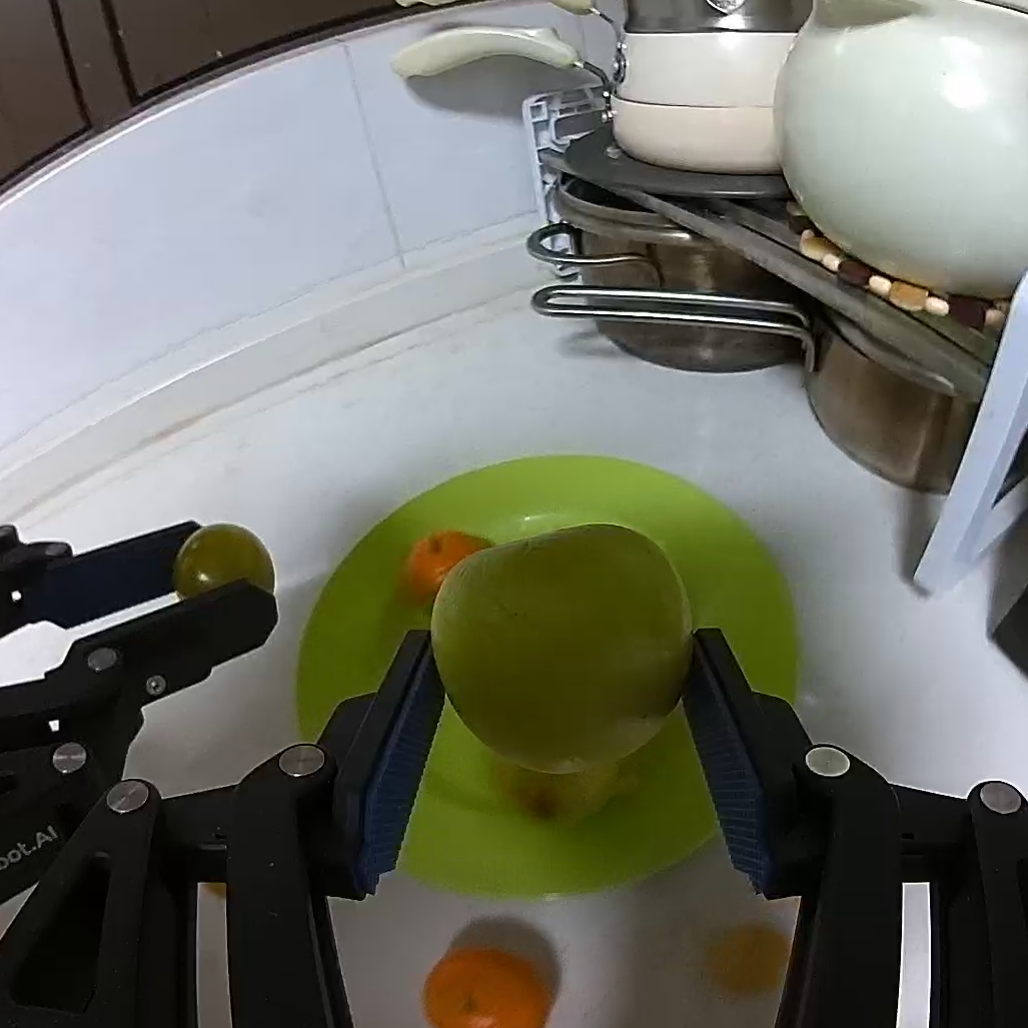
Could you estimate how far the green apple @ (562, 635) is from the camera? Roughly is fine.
roughly 94 mm
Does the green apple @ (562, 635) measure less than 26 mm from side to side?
no
